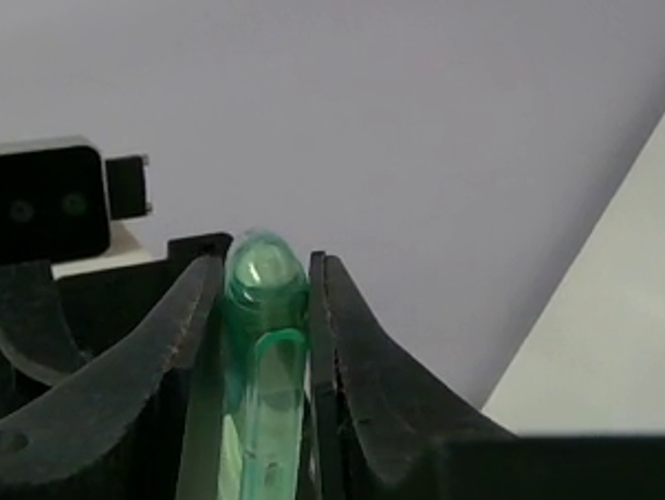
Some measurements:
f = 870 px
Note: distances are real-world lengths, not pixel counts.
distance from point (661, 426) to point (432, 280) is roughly 0.260 m
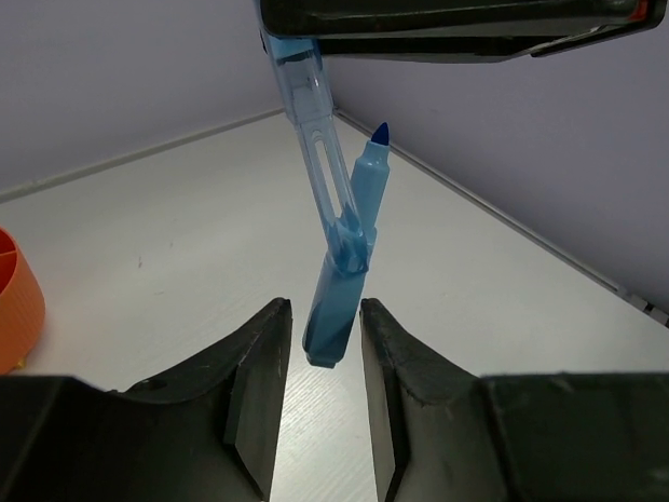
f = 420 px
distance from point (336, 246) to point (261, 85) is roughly 0.706 m
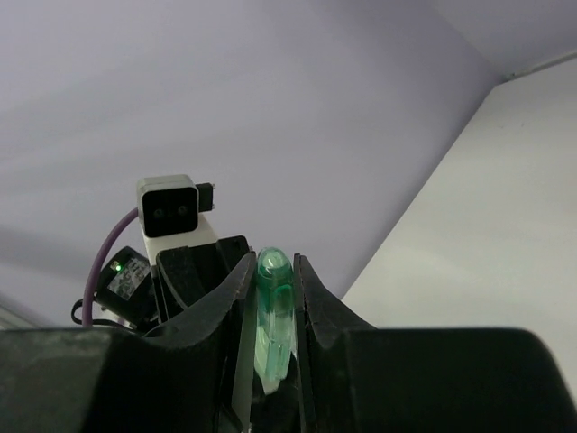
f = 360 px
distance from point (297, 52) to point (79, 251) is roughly 0.587 m
